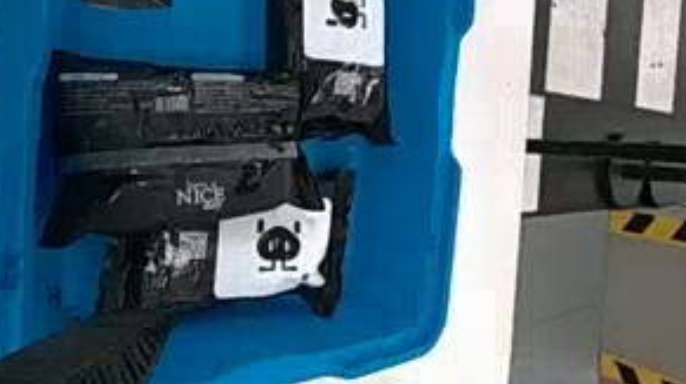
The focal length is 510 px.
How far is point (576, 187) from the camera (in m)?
2.02
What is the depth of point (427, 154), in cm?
32.1
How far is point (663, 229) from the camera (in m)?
2.05
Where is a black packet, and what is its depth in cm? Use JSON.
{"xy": [326, 43], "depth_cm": 28.8}
